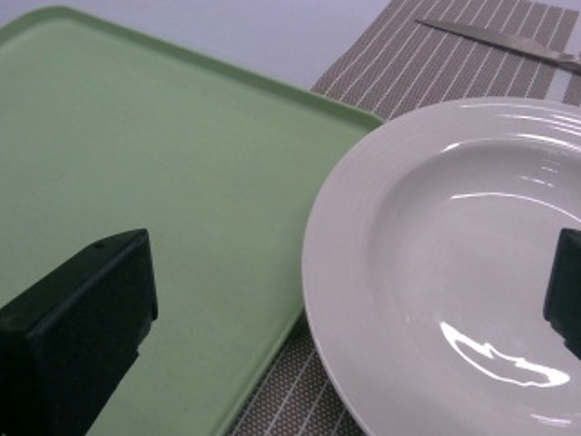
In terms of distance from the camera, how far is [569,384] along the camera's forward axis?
0.535 feet

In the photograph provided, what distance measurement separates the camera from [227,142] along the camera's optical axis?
276mm

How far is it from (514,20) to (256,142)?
0.810 feet

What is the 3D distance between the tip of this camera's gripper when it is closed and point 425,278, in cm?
10.3

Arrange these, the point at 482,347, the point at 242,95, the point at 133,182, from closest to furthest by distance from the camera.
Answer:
the point at 482,347 → the point at 133,182 → the point at 242,95

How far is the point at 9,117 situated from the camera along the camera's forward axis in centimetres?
31.5

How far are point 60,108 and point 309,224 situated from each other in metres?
0.24

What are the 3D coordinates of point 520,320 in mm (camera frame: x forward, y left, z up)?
(180, -109, -49)

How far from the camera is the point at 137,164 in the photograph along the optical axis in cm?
27.3

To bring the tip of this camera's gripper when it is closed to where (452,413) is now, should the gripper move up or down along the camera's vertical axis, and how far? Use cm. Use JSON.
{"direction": "down", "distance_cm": 7.0}

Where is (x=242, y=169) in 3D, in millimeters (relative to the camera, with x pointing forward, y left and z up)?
(261, 31, 32)

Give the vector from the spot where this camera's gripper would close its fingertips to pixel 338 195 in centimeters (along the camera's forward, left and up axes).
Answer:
(9.0, -1.0, 1.8)

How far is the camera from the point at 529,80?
0.28 meters

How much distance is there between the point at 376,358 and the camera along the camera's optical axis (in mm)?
159

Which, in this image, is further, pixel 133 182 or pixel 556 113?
pixel 133 182

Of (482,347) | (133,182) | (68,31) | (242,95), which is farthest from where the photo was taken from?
(68,31)

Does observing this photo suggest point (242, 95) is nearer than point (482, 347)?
No

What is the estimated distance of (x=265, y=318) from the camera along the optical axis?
203 millimetres

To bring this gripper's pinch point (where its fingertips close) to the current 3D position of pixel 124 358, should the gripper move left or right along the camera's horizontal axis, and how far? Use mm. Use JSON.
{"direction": "left", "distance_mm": 47}

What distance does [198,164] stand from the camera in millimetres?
268

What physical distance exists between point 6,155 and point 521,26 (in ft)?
1.35

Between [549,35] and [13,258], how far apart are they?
41.6 centimetres

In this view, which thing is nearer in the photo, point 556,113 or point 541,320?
point 541,320

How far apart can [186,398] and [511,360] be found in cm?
15.0

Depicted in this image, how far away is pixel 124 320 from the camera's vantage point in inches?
3.08

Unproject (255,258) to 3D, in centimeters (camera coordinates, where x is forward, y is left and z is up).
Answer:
(22.4, 1.9, -2.3)

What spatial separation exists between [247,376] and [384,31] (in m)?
0.29
